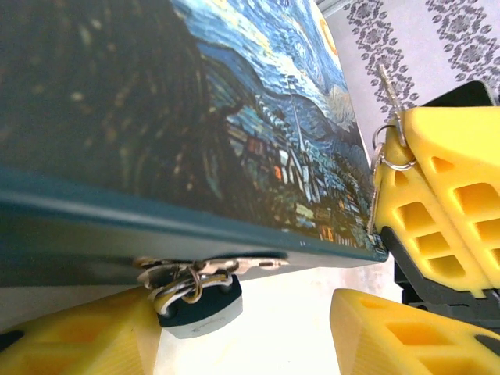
To pan the camera from the key at 377,158 toward the padlock at 188,320, which way should it turn, right or left? Answer in JSON. -> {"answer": "left"}
Asked which side of the key at 377,158 the padlock at 188,320 is on, which answer would be a lie, right or left? Answer in JSON. -> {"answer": "right"}
